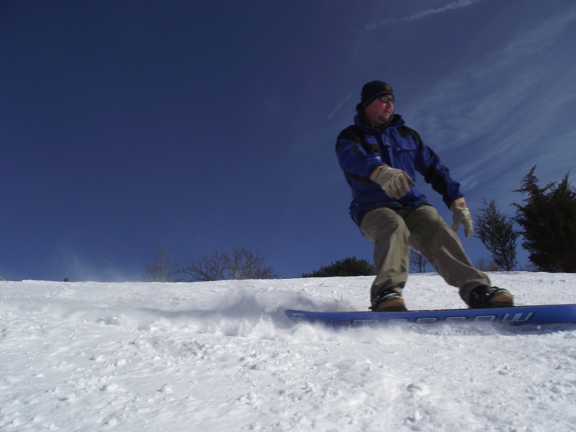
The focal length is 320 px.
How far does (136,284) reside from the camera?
3.81 metres

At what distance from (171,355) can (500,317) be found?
1.63 meters

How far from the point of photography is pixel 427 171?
2.96m

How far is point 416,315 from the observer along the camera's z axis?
1.74 meters

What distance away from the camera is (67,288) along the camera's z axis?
331 cm

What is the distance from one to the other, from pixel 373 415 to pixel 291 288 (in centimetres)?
268

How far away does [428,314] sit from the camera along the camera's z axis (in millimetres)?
1758

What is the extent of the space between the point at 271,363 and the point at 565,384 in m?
0.88

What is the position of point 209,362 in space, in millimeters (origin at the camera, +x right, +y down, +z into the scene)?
(-272, 507, 1120)

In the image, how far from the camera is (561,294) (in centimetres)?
290

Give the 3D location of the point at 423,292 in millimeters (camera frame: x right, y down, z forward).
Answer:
(1335, 751, 3186)

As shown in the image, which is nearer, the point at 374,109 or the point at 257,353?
the point at 257,353

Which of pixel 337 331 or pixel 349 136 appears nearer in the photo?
pixel 337 331

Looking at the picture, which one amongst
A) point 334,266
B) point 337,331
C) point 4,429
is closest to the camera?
point 4,429

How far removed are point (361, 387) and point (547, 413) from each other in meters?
0.44

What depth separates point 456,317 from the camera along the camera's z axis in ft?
5.69

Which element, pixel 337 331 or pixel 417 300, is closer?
pixel 337 331

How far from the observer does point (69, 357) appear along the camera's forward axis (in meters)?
1.13

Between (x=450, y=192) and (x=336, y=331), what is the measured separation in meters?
1.81

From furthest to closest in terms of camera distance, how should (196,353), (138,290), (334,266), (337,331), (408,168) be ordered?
(334,266) → (138,290) → (408,168) → (337,331) → (196,353)

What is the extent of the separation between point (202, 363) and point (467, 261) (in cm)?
189

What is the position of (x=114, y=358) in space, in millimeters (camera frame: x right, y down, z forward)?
(-602, 496, 1125)

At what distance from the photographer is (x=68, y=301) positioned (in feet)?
8.19
